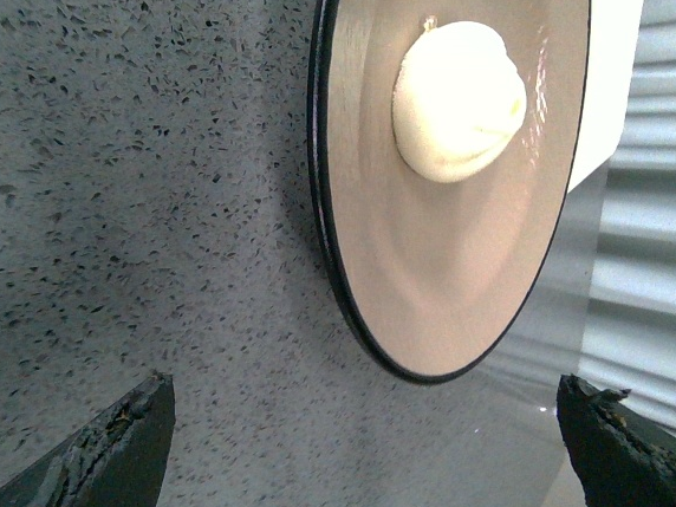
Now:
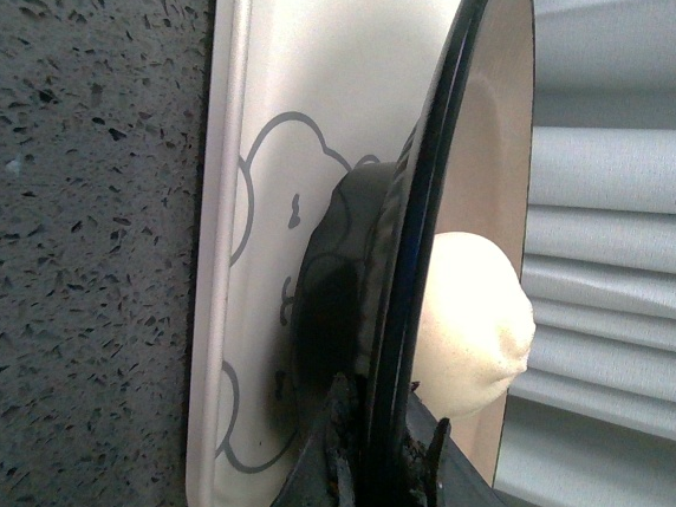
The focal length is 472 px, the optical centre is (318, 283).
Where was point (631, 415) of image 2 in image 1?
out of view
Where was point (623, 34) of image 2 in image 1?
out of view
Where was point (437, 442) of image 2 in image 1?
on the gripper
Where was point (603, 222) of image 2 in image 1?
out of view
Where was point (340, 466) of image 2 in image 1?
on the gripper
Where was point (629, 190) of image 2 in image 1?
out of view
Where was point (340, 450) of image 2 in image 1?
on the gripper
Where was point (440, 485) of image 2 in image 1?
on the gripper
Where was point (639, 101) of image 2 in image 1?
out of view
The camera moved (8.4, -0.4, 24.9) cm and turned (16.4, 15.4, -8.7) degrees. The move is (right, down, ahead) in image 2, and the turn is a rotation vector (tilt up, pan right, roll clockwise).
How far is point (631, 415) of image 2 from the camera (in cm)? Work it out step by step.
Same point in image 1: out of view, so can't triangulate
Estimated depth ≈ 32.4 cm
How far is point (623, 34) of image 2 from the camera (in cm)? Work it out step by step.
Same point in image 1: out of view, so can't triangulate
Estimated depth ≈ 31.5 cm
